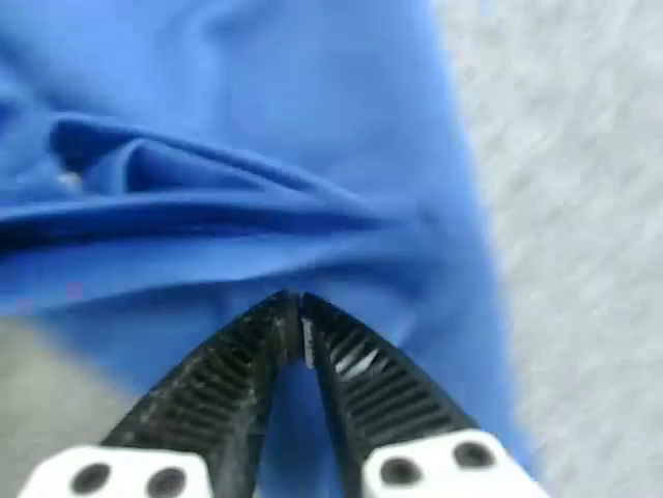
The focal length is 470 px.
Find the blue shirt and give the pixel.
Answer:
(258,125)

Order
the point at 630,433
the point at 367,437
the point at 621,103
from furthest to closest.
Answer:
the point at 630,433, the point at 621,103, the point at 367,437

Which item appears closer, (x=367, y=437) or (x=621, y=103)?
(x=367, y=437)

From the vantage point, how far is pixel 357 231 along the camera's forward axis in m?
0.138

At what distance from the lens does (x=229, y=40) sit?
12.8 centimetres

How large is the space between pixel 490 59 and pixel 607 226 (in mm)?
81

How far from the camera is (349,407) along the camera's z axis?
9.1 cm

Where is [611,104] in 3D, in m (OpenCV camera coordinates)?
(0.104, -0.051, 0.172)

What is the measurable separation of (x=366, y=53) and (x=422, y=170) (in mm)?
37

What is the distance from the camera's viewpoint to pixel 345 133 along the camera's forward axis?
0.449 ft

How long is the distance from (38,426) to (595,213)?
199 mm

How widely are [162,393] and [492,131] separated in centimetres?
13.0

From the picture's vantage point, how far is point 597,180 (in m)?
0.176

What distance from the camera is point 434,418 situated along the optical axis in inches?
3.37

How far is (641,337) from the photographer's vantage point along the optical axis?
7.76 inches

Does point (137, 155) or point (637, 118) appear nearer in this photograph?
point (137, 155)

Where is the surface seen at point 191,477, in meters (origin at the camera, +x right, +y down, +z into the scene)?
(-0.020, 0.035, 0.072)

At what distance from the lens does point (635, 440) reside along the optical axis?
0.680 ft
